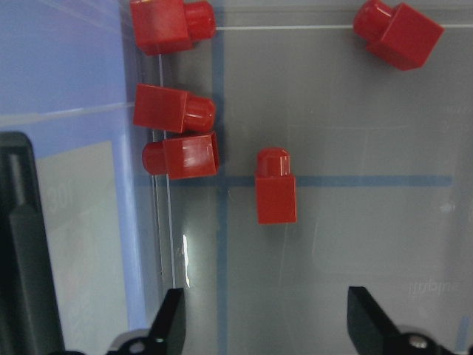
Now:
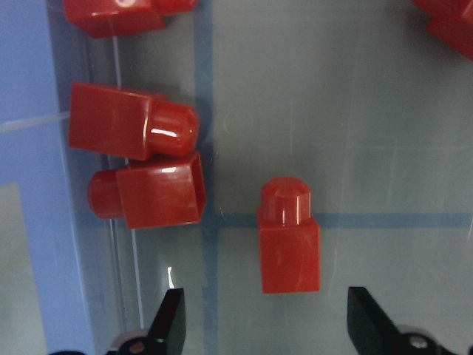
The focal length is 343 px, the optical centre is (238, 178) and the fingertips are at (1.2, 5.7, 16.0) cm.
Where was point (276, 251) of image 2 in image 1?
[266, 194]
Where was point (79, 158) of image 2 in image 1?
[136, 134]
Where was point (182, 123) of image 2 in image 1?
[205, 110]
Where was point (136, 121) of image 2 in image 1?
[176, 108]
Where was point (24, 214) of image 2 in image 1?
[111, 163]
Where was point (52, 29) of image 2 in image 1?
[123, 50]
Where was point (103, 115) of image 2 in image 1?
[156, 103]
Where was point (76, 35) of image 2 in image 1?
[135, 54]
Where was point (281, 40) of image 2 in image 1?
[269, 56]
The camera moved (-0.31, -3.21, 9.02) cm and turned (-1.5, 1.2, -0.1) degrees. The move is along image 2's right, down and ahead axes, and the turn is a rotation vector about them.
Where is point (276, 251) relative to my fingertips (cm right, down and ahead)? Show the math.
Same point in image 1: (266, 194)
Lens distortion: small
With the camera's turn undone = (266, 194) rotated by (1.5, -1.2, 0.1) degrees = (259, 185)
Shift in y = 185 - 251 = -66 px
Pixels from centre = 185 - 178 = 7 px
Depth = (focal length * move down - pixels from centre * move ahead) / shift = (343 * (-3.21) - 7 * 9.02) / (-66) = (-1101.03 - 63.14) / (-66) = -1164.17 / (-66) = 17.6 cm
Right of the camera = (x - centre x) * depth / focal length = (276 - 238) * 17.6 / 343 = 1.9 cm
Down from the camera = (y - centre y) * depth / focal length = (251 - 178) * 17.6 / 343 = 3.7 cm
Offset = (right, down, depth) - fingertips = (1.9, 3.7, 17.6) - (1.2, 5.7, 16.0) = (0.7, -2.0, 1.6) cm
Between the fingers? no
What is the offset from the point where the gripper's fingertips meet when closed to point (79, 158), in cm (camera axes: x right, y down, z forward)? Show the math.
Same point in image 1: (136, 134)
Lens distortion: small
With the camera's turn undone = (136, 134) rotated by (1.5, -1.2, 0.1) degrees = (128, 124)
Shift in x = 128 - 79 = 49 px
Pixels from centre = 128 - 238 = -110 px
Depth = (focal length * move right - pixels from centre * move ahead) / shift = (343 * (-0.31) - (-110) * 9.02) / 49 = (-106.33 - (-992.2)) / 49 = 885.87 / 49 = 18.1 cm
Right of the camera = (x - centre x) * depth / focal length = (79 - 238) * 18.1 / 343 = -8.4 cm
Down from the camera = (y - centre y) * depth / focal length = (158 - 178) * 18.1 / 343 = -1.1 cm
Offset = (right, down, depth) - fingertips = (-8.4, -1.1, 18.1) - (1.2, 5.7, 16.0) = (-9.6, -6.8, 2.1) cm
Between the fingers? no
